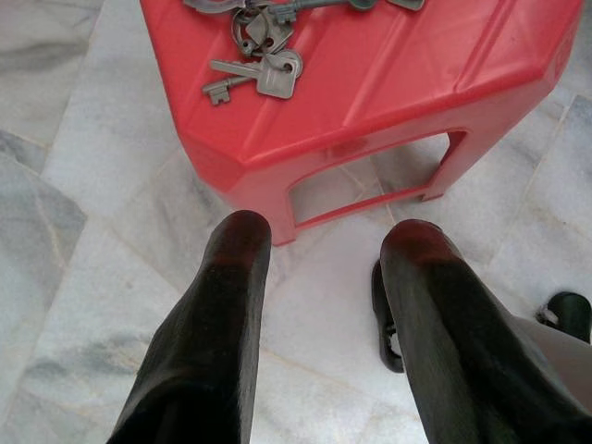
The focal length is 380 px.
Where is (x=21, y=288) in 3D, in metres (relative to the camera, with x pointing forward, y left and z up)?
(0.694, 0.519, -0.125)

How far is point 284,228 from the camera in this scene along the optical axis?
1.529 ft

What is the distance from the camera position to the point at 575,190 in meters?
0.610

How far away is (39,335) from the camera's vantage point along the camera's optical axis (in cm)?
68.5

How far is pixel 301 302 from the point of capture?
0.632m

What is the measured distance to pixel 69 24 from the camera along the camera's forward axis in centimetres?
72.4

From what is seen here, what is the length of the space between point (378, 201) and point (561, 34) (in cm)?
31.4

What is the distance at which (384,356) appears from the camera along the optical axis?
0.602 metres

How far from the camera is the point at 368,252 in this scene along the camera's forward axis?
2.054 ft

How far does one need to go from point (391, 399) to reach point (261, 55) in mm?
574

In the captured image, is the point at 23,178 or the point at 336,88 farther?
the point at 23,178

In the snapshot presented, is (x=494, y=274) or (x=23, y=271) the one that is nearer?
(x=494, y=274)

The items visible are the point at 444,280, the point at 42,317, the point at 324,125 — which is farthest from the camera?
the point at 42,317

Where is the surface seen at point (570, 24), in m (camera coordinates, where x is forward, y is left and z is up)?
(0.221, -0.161, 0.117)

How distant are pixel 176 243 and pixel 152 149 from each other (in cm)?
17.9

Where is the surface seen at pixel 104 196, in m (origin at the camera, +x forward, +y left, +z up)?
(0.687, 0.358, 0.045)

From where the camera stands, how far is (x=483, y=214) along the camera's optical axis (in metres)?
0.621

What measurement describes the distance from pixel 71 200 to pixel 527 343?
0.785m

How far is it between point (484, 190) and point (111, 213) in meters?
0.658

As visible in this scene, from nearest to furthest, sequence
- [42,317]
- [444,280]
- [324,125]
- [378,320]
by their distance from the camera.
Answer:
[444,280] < [324,125] < [378,320] < [42,317]

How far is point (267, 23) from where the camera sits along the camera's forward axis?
8.66 inches

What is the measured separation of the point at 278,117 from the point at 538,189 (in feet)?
1.859

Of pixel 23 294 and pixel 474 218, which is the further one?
pixel 23 294
